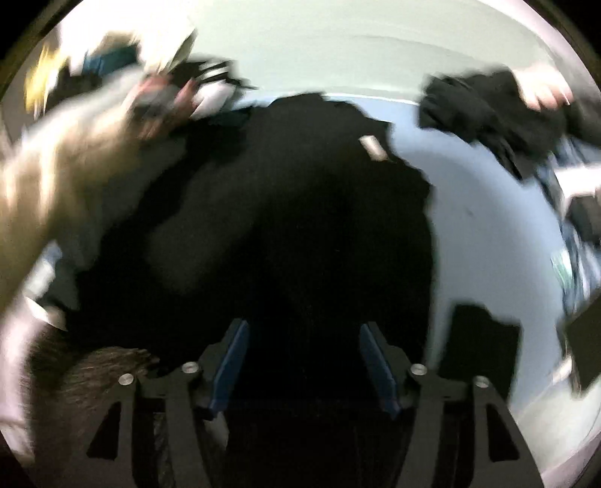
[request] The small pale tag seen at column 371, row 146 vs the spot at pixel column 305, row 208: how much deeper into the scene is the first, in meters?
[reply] The small pale tag seen at column 371, row 146 sits 0.040 meters further back.
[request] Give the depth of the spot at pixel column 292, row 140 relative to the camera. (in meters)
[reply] Maybe 0.256 meters.
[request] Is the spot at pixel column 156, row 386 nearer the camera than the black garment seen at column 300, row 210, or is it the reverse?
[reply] The spot at pixel column 156, row 386 is in front.
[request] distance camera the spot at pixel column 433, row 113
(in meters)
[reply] Roughly 0.266 meters from the viewpoint.
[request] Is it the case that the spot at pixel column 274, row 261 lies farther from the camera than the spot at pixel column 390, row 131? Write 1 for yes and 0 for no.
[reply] 0
